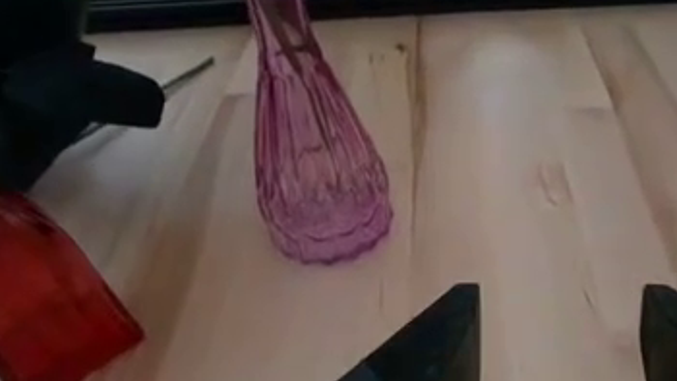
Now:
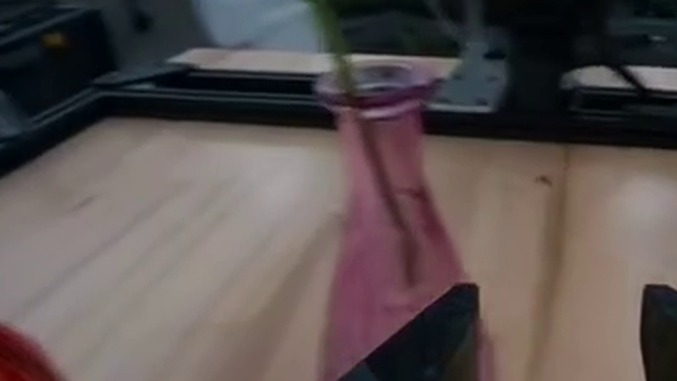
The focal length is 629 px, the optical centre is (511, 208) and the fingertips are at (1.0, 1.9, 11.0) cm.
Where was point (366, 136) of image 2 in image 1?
[266, 10]
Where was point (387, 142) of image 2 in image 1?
[282, 14]
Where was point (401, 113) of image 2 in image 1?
out of view
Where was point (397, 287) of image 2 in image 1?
[311, 126]
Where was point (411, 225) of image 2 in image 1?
[312, 77]
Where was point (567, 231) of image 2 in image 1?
[426, 87]
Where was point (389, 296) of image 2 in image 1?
[307, 136]
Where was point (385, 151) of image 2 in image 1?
[282, 22]
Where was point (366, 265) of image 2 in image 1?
[285, 110]
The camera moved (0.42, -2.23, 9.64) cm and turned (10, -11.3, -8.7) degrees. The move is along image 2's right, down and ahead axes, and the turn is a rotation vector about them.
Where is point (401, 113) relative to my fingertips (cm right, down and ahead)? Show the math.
In image 1: out of view, so can't triangulate
Depth ≈ 18.2 cm
Right of the camera = (x - centre x) * depth / focal length = (401 - 511) * 18.2 / 629 = -3.2 cm
Down from the camera = (y - centre y) * depth / focal length = (113 - 208) * 18.2 / 629 = -2.7 cm
From the fingertips = (right, down, depth) - fingertips = (-3.2, -2.7, 18.2) - (1.0, 1.9, 11.0) = (-4.2, -4.6, 7.2) cm
Between the fingers? no
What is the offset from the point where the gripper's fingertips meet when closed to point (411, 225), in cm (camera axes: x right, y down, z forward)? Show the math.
In image 1: (312, 77)
Lens distortion: small
Corrected for the turn = (312, 77) rotated by (-10, 11.3, 8.7) degrees = (457, 174)
Shift in y = 174 - 225 = -51 px
Pixels from centre = 174 - 208 = -34 px
Depth = (focal length * move down - pixels from centre * move ahead) / shift = (629 * (-2.23) - (-34) * 9.64) / (-51) = (-1402.67 - (-327.76)) / (-51) = -1074.91 / (-51) = 21.1 cm
Right of the camera = (x - centre x) * depth / focal length = (411 - 511) * 21.1 / 629 = -3.4 cm
Down from the camera = (y - centre y) * depth / focal length = (225 - 208) * 21.1 / 629 = 0.6 cm
From the fingertips = (right, down, depth) - fingertips = (-3.4, 0.6, 21.1) - (1.0, 1.9, 11.0) = (-4.4, -1.3, 10.1) cm
Between the fingers? no
